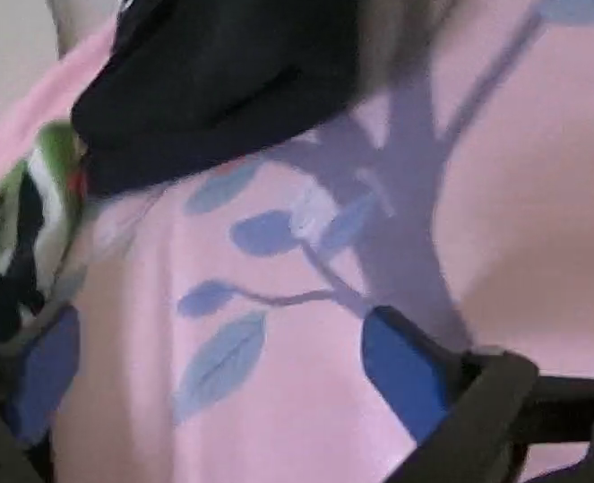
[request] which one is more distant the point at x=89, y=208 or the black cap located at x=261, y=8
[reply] the point at x=89, y=208
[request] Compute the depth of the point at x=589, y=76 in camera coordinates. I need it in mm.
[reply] 189 mm
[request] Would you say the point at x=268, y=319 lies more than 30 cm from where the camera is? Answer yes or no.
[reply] no
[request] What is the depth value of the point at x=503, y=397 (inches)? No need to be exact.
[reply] 3 in
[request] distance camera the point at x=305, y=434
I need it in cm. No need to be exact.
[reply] 18 cm
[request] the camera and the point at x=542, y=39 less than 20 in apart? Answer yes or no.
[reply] yes
